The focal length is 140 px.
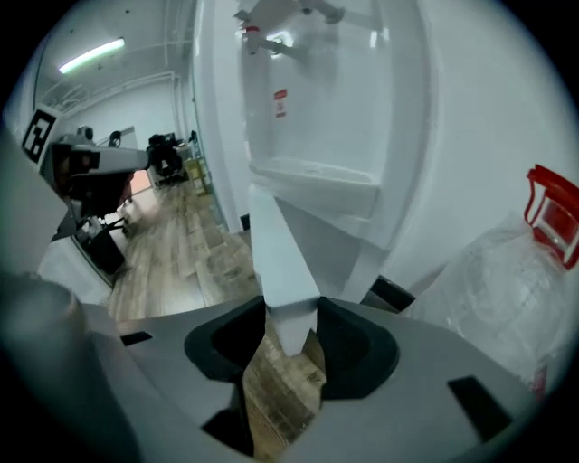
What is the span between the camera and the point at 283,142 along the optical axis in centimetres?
20.4

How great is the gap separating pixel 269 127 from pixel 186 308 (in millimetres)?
680

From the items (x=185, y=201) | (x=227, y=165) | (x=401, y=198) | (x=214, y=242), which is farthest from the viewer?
(x=185, y=201)

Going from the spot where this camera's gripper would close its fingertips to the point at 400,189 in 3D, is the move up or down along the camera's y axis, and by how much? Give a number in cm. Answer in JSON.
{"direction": "up", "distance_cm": 8.7}

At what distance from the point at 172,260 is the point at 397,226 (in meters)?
0.98

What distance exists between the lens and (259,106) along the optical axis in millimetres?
199

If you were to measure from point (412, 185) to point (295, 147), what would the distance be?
167mm

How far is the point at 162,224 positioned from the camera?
1026 millimetres

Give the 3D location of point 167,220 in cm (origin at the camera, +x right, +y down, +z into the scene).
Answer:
(-120.5, -12.1, 109.4)

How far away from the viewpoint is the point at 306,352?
1.109 feet

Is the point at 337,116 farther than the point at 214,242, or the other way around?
the point at 214,242

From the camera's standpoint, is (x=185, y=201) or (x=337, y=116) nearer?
(x=337, y=116)

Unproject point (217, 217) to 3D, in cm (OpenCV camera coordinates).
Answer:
(-58.5, -12.1, 103.6)

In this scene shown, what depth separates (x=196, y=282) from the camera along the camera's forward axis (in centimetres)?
55.1

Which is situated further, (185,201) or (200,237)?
(185,201)

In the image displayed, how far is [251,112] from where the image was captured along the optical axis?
20.7cm

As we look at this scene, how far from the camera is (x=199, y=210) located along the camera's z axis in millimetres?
1186

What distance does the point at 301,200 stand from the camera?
0.16 metres

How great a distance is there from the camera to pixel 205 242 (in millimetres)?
783

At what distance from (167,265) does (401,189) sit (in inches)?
38.88

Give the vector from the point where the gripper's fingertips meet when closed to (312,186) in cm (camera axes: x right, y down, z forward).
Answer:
(3.0, -9.8, 2.5)

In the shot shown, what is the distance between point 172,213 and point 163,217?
0.11 meters

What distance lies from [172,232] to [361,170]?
1.28m

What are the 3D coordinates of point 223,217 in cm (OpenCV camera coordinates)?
(-39.7, -9.0, 78.0)

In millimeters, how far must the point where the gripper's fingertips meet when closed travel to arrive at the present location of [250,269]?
551

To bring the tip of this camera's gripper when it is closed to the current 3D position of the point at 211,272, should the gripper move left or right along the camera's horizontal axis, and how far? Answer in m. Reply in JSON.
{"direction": "left", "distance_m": 0.373}

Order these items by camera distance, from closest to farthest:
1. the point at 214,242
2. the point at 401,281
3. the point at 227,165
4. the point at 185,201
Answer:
1. the point at 401,281
2. the point at 227,165
3. the point at 214,242
4. the point at 185,201
